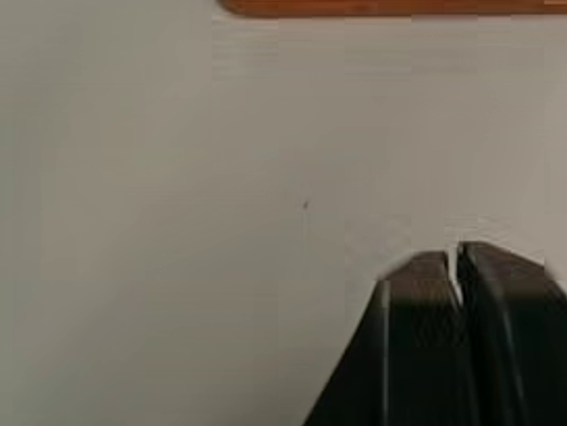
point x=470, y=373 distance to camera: 6.8 centimeters.
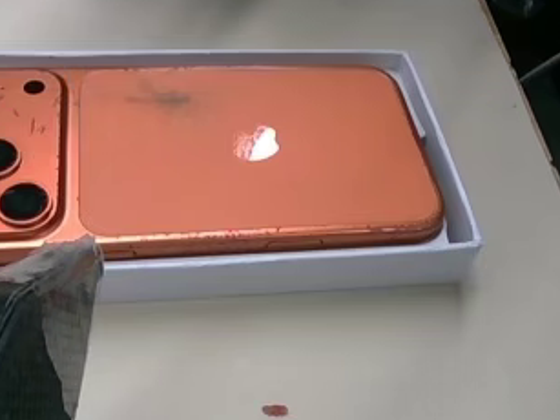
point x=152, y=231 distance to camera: 21.3 centimeters.
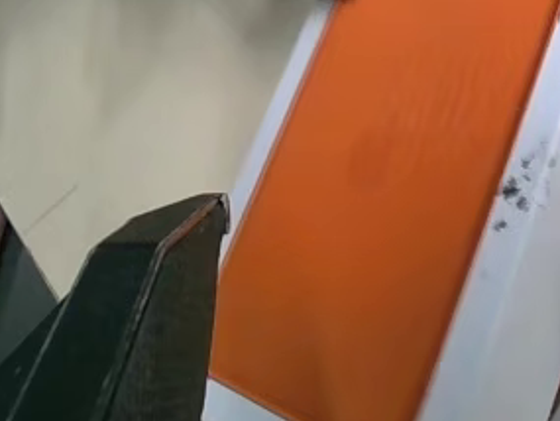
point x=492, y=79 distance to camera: 15.6 centimeters.
